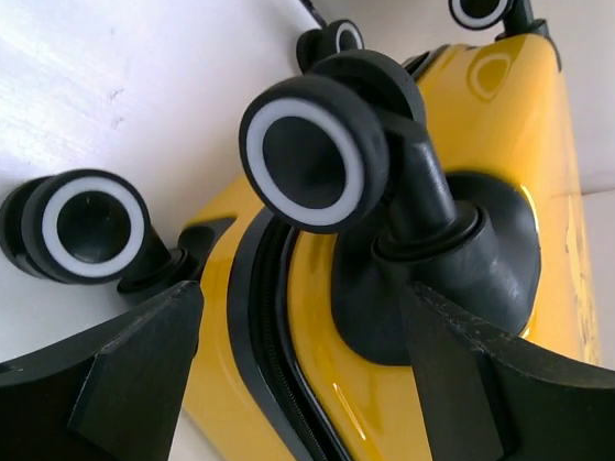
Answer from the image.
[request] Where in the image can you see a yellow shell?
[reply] <341, 401>
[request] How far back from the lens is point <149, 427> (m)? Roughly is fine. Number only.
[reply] 0.11
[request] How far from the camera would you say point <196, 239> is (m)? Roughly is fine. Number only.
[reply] 0.25
